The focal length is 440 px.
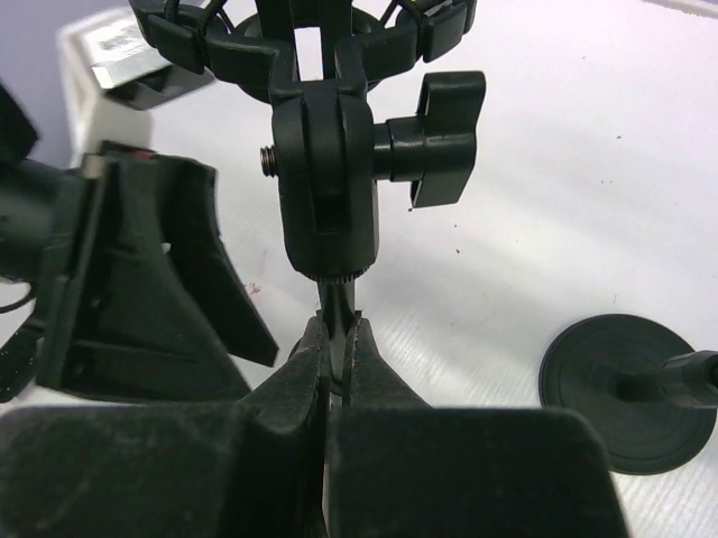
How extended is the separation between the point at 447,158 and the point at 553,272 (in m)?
0.285

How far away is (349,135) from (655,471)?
1.051ft

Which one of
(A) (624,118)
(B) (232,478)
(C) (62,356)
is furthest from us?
(A) (624,118)

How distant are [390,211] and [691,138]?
0.829 feet

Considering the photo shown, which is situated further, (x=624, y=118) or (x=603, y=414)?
(x=624, y=118)

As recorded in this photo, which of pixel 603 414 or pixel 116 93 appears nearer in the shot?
pixel 116 93

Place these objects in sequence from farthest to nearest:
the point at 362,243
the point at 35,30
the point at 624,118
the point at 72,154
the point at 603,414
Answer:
1. the point at 72,154
2. the point at 35,30
3. the point at 624,118
4. the point at 603,414
5. the point at 362,243

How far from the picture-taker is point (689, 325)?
31.5 cm

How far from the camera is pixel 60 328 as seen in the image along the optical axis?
169 millimetres

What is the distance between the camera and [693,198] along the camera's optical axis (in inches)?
13.39

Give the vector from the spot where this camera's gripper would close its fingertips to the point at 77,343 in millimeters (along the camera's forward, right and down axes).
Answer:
(22, -105, 9)

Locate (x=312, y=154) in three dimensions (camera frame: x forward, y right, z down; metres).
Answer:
(0.086, -0.010, -0.023)

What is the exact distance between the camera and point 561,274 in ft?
1.143

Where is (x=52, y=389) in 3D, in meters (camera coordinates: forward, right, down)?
(0.168, -0.120, 0.046)

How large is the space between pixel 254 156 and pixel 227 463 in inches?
18.03

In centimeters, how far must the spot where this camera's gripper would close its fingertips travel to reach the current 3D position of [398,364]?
22.1

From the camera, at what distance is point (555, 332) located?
337 millimetres

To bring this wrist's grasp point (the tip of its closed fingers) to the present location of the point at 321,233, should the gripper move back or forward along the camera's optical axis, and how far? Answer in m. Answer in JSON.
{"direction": "back", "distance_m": 0.052}

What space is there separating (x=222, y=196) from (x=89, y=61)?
293 mm

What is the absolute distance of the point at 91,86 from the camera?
0.168m

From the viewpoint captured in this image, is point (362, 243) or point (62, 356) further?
point (62, 356)

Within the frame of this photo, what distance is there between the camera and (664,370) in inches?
8.57

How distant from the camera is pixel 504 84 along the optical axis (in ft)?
1.353

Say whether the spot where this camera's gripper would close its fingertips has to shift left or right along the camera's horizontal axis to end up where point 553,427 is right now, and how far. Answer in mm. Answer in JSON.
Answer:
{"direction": "right", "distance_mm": 21}

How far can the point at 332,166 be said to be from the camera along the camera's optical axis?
8.7cm

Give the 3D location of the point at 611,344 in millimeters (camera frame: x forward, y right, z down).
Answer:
(311, 178, 52)

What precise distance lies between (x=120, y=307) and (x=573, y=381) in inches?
11.40
